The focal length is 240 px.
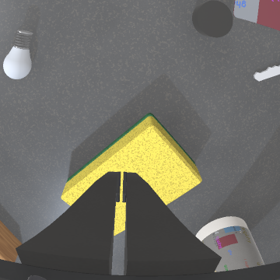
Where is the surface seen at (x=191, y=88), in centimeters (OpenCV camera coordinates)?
(4.0, -3.9, 17.4)

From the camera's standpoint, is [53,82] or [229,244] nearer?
[53,82]

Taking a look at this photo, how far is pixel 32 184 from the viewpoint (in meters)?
0.209

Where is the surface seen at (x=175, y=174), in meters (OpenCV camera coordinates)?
(0.027, 0.026, 0.175)

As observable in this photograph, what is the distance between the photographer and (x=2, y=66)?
158mm

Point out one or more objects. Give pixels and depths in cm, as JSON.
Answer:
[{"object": "cap", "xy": [212, 18], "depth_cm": 13.8}, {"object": "sponge", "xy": [142, 158], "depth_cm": 16.8}, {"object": "bulb", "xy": [18, 57], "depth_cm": 14.0}]

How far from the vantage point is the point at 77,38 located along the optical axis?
6.05 inches

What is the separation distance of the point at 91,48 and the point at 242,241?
0.726 ft

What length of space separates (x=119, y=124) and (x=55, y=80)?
0.200 feet

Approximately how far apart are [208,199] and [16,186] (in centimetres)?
19.4

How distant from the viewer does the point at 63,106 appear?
17.6 centimetres

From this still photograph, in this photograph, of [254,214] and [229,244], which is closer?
[229,244]

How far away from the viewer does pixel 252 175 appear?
0.214 meters

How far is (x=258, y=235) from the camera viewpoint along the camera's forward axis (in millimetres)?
260

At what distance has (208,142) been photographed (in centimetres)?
19.5

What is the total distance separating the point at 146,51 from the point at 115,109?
5.0cm

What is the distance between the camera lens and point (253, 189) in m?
0.223
